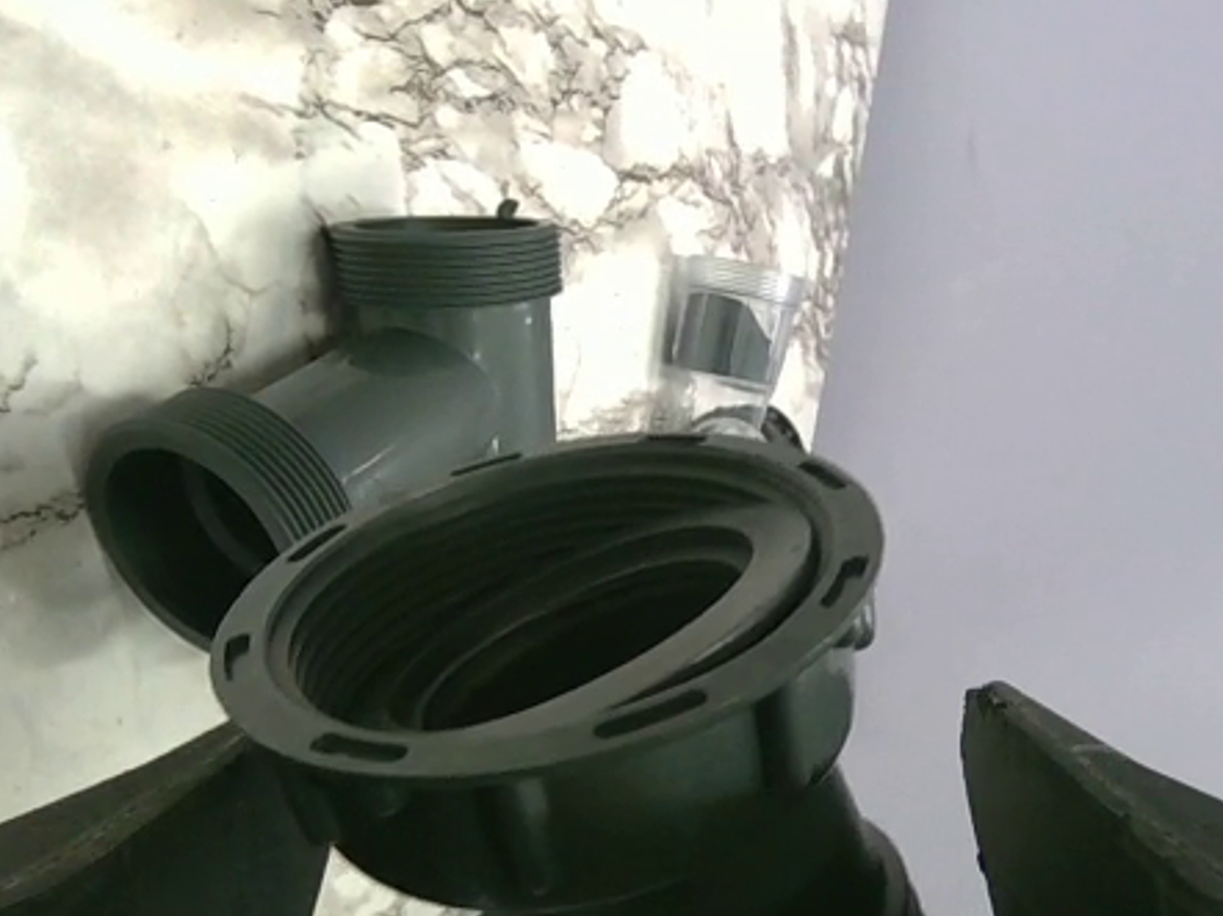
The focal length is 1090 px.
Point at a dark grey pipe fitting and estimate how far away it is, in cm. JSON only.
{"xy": [275, 469], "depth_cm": 20.8}
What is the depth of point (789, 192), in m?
0.654
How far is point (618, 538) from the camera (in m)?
0.141
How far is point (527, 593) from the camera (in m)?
0.142
